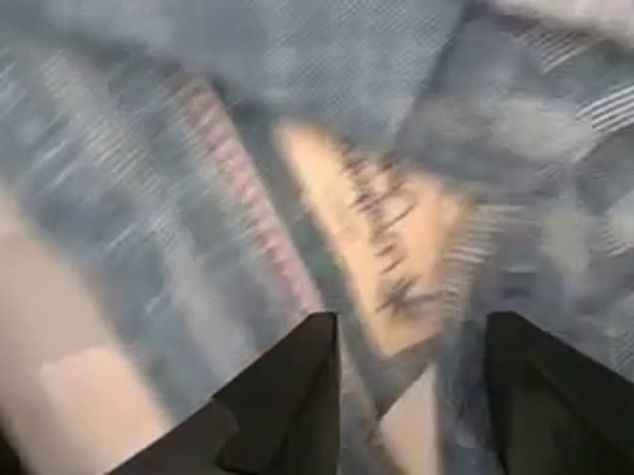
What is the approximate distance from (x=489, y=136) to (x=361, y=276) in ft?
0.099

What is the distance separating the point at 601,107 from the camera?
0.097m

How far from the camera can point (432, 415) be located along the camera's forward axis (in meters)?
0.109

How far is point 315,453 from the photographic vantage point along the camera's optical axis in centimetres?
7.9

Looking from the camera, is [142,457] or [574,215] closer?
[142,457]

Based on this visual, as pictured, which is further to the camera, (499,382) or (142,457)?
(499,382)

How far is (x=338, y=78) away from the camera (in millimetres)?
102

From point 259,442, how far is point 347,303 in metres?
0.049

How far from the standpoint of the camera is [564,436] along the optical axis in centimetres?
7.3

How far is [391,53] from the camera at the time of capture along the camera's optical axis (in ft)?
0.327

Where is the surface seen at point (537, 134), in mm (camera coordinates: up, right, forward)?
(15, 33, 99)

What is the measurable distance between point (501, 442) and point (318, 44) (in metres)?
0.064

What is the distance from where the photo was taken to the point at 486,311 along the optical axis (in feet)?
0.348

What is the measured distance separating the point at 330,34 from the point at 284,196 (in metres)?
0.027

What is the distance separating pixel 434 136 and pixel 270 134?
0.088ft

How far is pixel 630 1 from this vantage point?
0.092m

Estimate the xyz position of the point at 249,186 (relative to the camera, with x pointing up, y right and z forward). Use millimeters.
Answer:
(8, -11, 113)

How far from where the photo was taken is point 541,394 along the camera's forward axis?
80mm

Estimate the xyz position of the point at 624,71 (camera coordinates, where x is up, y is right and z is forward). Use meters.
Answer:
(0.024, 0.045, 0.096)

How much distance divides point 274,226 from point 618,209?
0.178 ft
